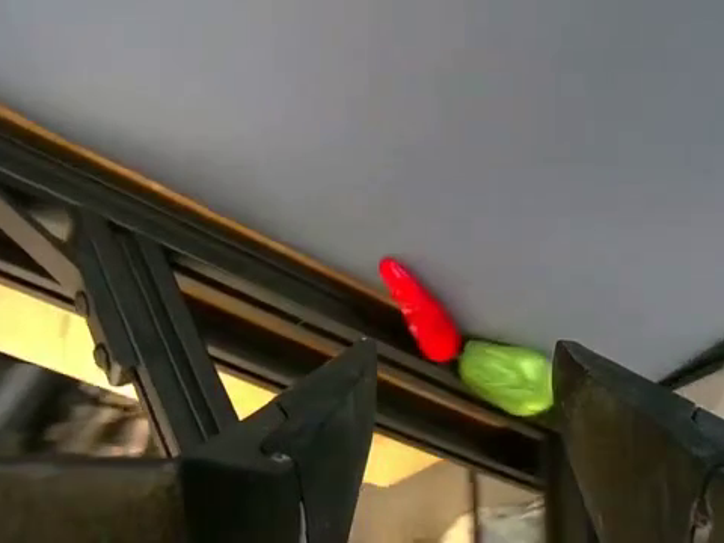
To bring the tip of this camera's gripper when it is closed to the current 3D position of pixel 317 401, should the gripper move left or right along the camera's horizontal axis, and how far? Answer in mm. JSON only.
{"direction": "left", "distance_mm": 28}

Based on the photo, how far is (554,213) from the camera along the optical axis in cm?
15.3

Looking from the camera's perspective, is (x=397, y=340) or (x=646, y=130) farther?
(x=397, y=340)

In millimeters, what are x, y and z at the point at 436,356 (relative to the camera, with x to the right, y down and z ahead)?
(30, 34, 195)

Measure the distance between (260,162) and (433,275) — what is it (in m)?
0.074

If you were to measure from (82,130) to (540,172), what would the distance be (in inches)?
5.74

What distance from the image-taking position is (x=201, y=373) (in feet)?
0.538

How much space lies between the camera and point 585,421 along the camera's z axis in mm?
82

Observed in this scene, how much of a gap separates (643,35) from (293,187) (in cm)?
10.9

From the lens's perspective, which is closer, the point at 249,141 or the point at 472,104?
the point at 472,104

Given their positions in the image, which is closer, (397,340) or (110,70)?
(110,70)

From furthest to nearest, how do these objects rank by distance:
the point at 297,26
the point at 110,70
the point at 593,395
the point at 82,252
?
the point at 82,252
the point at 110,70
the point at 297,26
the point at 593,395

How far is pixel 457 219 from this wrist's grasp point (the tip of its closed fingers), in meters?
0.068

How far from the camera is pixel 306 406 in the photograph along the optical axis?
81 mm

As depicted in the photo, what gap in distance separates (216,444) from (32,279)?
0.184 meters

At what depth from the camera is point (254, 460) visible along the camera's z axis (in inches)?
2.44

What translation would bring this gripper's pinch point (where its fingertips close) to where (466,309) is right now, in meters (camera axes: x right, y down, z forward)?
(0.023, -0.005, 0.088)

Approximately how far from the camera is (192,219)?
0.592 feet

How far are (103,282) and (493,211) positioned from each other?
0.130 meters

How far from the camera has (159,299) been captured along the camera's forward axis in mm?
173

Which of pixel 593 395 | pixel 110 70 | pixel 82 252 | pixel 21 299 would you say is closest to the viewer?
pixel 593 395

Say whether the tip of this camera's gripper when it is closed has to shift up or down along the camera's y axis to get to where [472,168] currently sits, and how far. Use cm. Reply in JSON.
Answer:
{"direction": "up", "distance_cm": 5.2}

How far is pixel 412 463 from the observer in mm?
298

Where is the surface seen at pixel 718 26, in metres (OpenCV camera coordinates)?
(0.082, -0.057, 0.105)

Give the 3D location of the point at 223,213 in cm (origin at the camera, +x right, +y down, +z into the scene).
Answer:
(-4.9, -2.1, 18.1)

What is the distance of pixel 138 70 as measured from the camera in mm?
145

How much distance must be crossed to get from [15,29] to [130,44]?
3.2 cm
